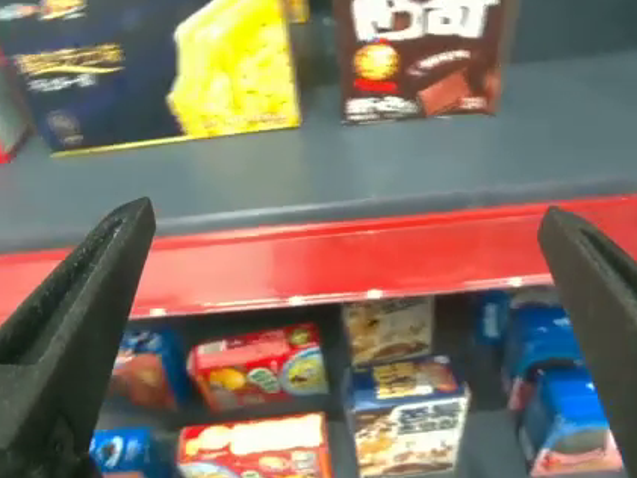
depth at the spot at (466,259): 24.9 centimetres
camera range to the spot at (627,61): 33.4 centimetres
distance from the spot at (203,102) to the spot at (100,105): 6.2 centimetres
the spot at (633,407) ↔ the spot at (32,201) distance: 30.4 centimetres
farther item, the spot at (203,102) vs the spot at (633,407): the spot at (203,102)
estimated depth of the spot at (100,105): 29.4 centimetres
